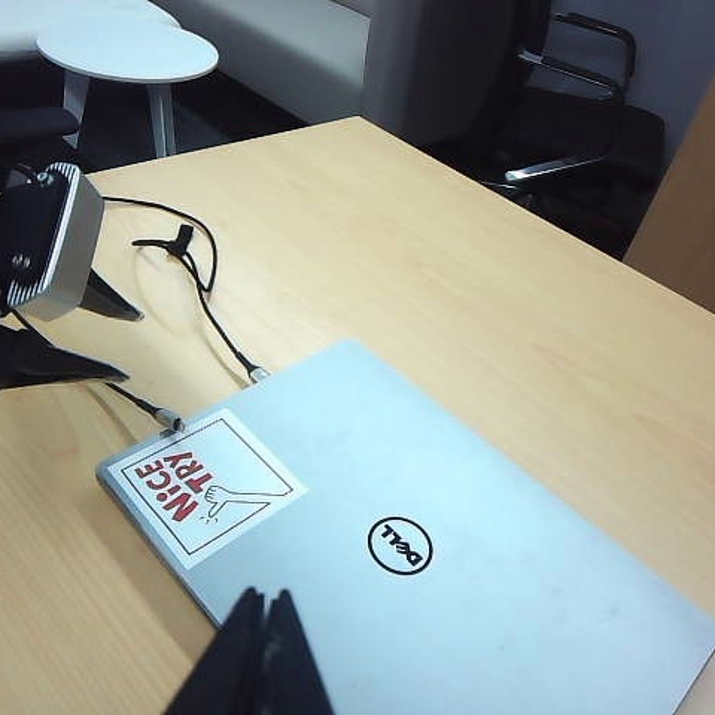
the silver Dell laptop horizontal offset from tool tip - Right 74 mm.
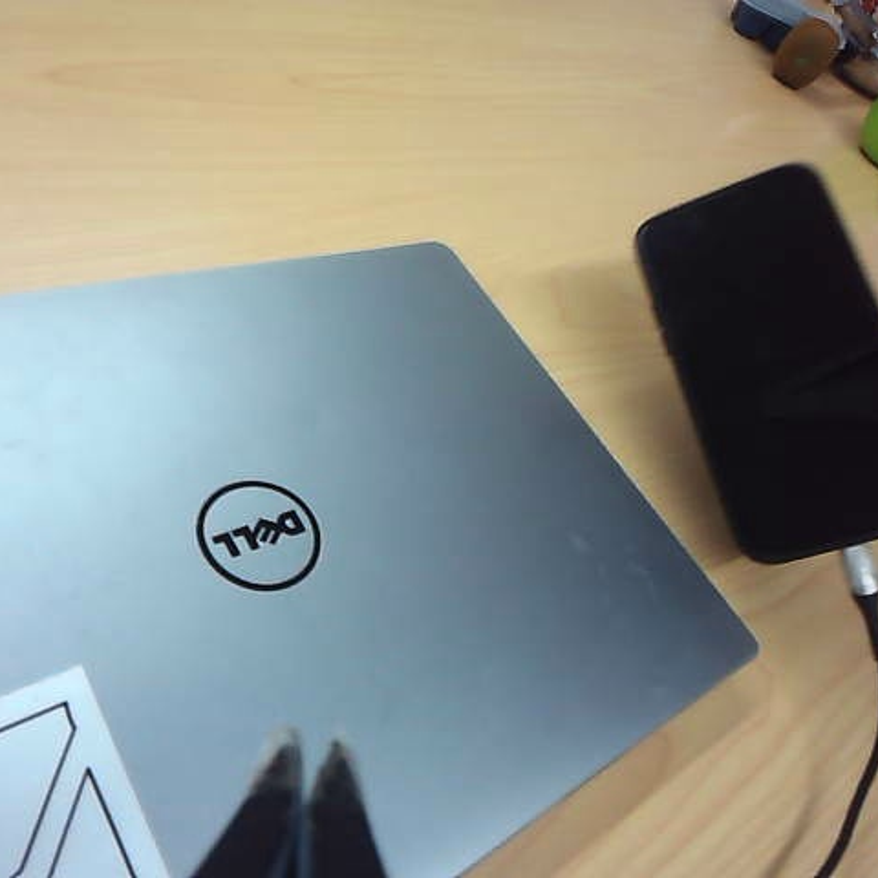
the silver Dell laptop horizontal offset from tool tip - Left 71 mm.
